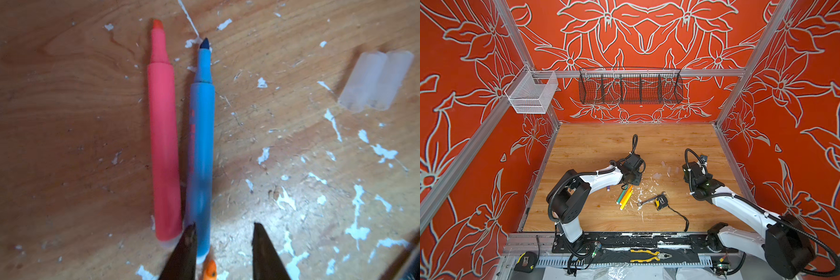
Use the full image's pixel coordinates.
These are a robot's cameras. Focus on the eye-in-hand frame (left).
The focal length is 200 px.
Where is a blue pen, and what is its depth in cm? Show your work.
Pixel: (201, 147)
Edges: (188, 150), (213, 151)
Size in the image = sqrt((213 - 188)^2 + (151 - 150)^2) = 25 px
Actual size: about 1.5 cm
Depth = focal length * actual size / size in the image = 200 * 1.5 / 25 = 12.0 cm
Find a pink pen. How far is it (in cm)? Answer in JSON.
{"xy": [163, 147], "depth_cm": 11.6}
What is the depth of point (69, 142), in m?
0.120
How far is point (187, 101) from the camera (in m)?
0.128
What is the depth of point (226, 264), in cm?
13.0
